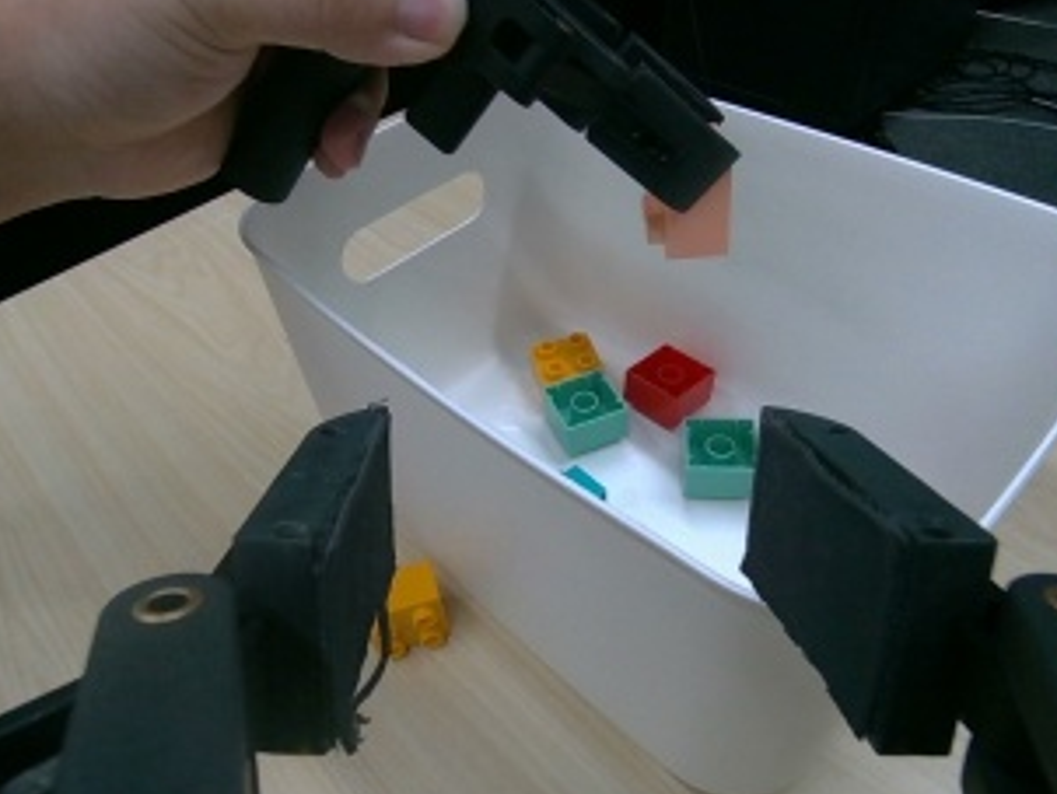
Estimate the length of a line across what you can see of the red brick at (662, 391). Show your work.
Actual size ≈ 3.8 cm
Edges: (641, 413), (695, 359)
Size in pixels = √((695 - 641)² + (413 - 359)²) = 76 px
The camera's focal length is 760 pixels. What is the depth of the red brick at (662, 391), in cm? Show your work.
Depth = focal length · actual size / size in pixels = 760 · 3.8 / 76 = 38.0 cm
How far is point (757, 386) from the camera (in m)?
0.365
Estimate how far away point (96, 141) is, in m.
0.213
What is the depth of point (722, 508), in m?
0.339
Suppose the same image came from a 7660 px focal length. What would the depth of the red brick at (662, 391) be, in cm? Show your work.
Depth = focal length · actual size / size in pixels = 7660 · 3.8 / 76 = 383.0 cm
